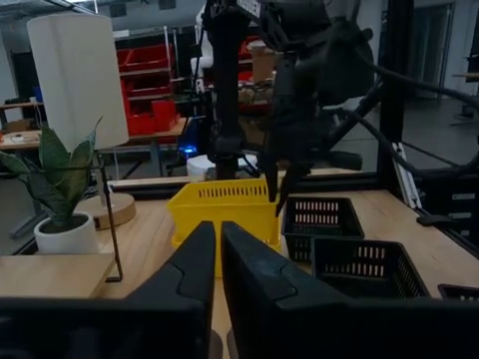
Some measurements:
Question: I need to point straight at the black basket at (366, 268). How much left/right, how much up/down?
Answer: Right 23.3 centimeters, then down 21.2 centimeters.

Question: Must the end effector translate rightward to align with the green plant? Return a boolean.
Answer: False

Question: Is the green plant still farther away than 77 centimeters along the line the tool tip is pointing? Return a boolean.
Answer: False

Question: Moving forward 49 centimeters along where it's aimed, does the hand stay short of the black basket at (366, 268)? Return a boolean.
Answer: False

